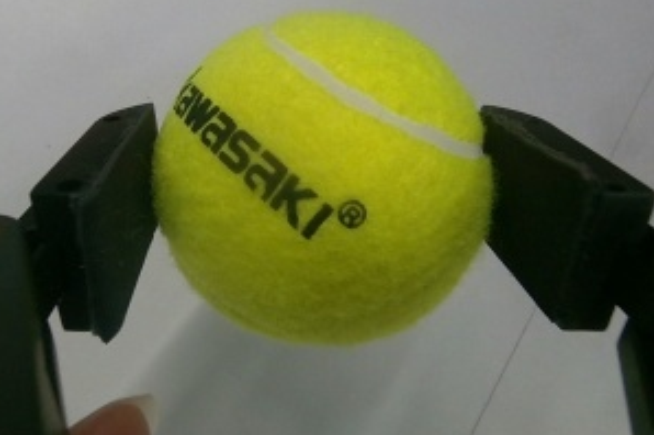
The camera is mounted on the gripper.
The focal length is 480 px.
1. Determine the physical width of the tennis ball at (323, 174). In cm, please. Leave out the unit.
6.5
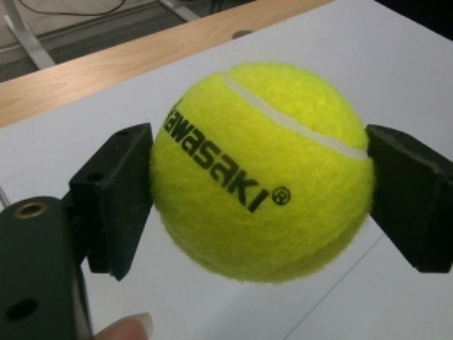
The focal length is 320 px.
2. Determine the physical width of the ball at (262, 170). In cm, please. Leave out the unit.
6.7
